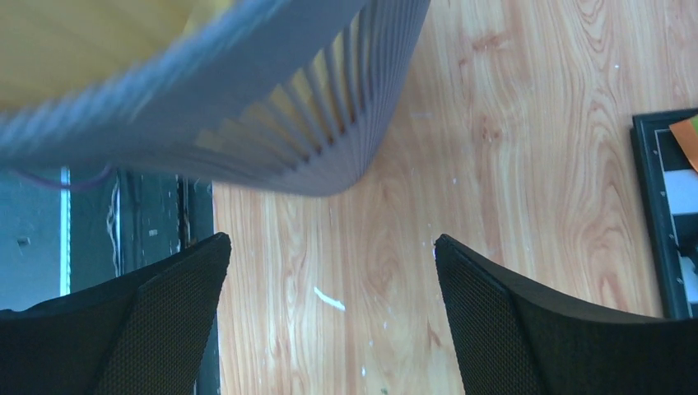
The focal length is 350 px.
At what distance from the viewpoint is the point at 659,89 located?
1.051 ft

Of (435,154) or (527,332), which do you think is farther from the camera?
(435,154)

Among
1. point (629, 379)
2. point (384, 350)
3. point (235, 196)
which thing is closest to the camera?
point (629, 379)

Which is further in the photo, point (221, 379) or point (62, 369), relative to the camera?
point (221, 379)

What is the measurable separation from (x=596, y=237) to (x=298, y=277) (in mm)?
273

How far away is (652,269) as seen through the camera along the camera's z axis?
306mm

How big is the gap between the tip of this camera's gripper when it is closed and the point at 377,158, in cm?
20.3

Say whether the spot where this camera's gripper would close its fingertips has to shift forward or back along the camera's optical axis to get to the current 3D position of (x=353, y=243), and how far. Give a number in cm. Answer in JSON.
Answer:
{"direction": "forward", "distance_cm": 18.6}

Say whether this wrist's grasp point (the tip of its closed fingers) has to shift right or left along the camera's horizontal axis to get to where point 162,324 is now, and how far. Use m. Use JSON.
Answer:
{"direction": "left", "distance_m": 0.043}

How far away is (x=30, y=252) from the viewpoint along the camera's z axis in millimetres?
364

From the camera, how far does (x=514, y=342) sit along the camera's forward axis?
7.9 centimetres

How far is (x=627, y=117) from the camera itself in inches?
12.64

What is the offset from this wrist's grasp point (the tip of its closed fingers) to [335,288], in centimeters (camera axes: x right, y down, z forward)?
(-0.4, 6.8, 18.4)

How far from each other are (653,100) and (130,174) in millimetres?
508

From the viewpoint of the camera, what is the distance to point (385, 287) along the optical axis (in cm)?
32.8

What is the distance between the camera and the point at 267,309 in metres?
0.337

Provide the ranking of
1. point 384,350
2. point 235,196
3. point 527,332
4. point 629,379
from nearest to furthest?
point 629,379, point 527,332, point 384,350, point 235,196

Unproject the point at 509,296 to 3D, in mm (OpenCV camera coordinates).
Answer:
(39, 24, 83)

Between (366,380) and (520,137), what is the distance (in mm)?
266

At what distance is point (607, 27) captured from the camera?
1.085ft

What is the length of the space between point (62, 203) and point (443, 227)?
0.389 metres

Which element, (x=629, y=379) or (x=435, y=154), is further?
(x=435, y=154)

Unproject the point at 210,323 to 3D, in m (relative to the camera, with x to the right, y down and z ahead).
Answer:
(-0.049, 0.046, 0.127)

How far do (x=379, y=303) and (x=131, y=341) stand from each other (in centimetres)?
26.7

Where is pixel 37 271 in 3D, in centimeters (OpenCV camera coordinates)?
(-31.8, 7.9, 36.1)

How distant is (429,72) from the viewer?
34.4 centimetres

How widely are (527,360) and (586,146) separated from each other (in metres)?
0.319
